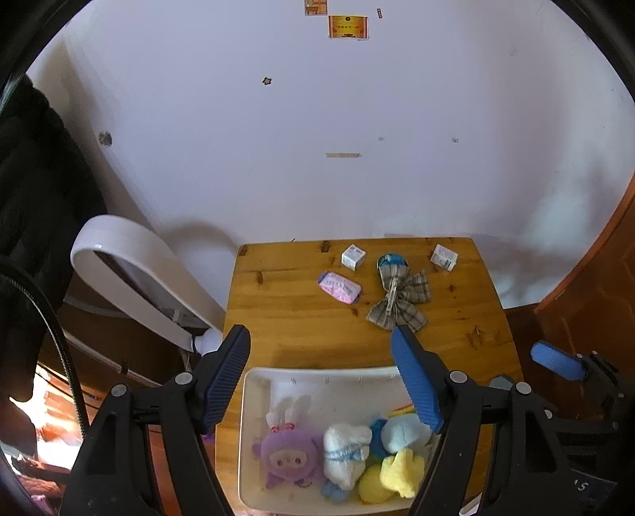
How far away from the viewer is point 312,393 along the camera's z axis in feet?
1.19

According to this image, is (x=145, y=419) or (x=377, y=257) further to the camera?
(x=377, y=257)

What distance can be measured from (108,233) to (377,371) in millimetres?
434

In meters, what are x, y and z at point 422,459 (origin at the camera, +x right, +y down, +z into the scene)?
(0.163, 0.295, 0.249)

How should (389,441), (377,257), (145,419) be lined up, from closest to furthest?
(145,419) → (389,441) → (377,257)

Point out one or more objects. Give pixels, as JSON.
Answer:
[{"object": "pink packet", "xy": [339, 287]}, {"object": "plaid bow", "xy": [399, 300]}]

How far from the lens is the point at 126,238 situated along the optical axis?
0.25m

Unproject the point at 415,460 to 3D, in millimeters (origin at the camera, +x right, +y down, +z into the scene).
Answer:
(150, 288, 246)

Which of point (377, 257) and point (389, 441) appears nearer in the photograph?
point (389, 441)

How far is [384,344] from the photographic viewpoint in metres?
0.41

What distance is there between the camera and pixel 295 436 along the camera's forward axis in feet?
0.96

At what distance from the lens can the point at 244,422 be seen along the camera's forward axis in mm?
290

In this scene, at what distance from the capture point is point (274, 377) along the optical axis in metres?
0.35

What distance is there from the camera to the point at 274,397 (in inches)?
14.02

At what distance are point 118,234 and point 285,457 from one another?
0.38m

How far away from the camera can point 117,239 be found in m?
0.24

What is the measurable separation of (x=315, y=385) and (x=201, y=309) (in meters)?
0.24

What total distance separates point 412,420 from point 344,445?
0.11m
